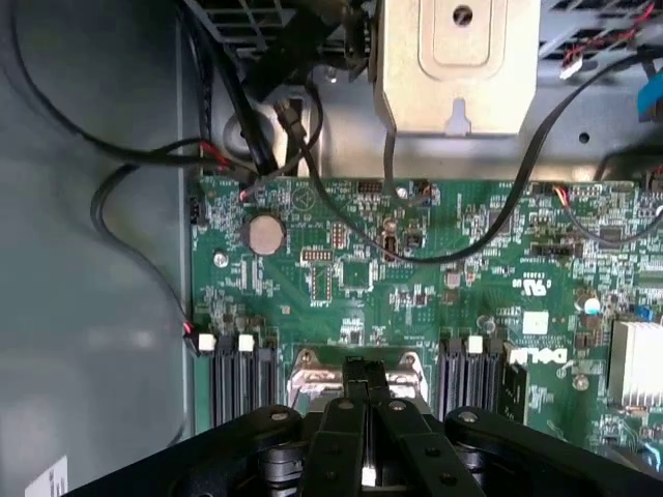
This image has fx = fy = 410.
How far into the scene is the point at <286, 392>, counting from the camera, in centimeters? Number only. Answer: 22.4
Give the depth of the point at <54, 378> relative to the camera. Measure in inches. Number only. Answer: 4.7
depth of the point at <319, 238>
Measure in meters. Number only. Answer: 0.216
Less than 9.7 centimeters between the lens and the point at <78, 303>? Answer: no
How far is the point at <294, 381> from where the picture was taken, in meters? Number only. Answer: 0.221
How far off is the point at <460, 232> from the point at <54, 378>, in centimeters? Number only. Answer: 18.3
